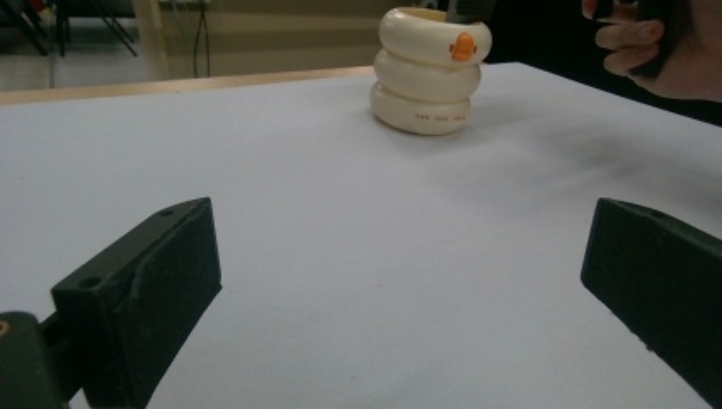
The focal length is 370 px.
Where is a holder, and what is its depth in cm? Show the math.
Location: (431, 72)
Endpoints: (377, 57), (477, 86)
Size in pixels = √((477 - 377)² + (86 - 57)²) = 104 px
True size ≈ 9.6 cm
Distance from the camera = focal length × true size / size in pixels = 370 × 9.6 / 104 = 34.2 cm
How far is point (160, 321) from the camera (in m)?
0.070
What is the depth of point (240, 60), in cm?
148.3
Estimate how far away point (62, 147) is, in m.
0.264
